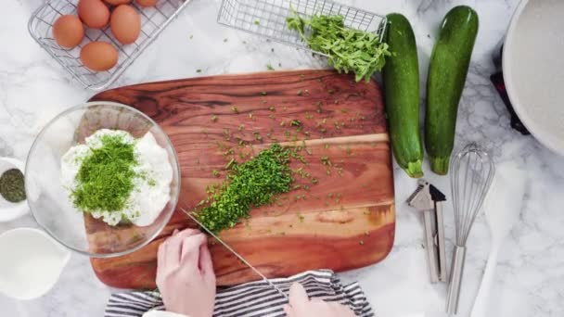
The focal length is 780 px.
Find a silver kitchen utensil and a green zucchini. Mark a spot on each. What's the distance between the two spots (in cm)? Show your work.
Silver kitchen utensil: pixel (236, 253), depth: about 113.6 cm
Green zucchini: pixel (447, 83), depth: about 113.3 cm
Offset in the image plane: about 39.5 cm
Depth offset = 113.6 - 113.3 = 0.3 cm
Distance = sqrt(offset in the image plane^2 + depth offset^2) = sqrt(39.5^2 + 0.3^2) = 39.5 cm
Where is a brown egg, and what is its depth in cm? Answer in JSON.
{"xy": [125, 24], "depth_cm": 111.2}
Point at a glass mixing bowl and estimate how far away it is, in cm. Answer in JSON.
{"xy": [57, 196], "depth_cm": 110.4}
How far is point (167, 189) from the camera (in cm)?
108.5
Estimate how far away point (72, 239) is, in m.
1.11
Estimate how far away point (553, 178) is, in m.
1.22
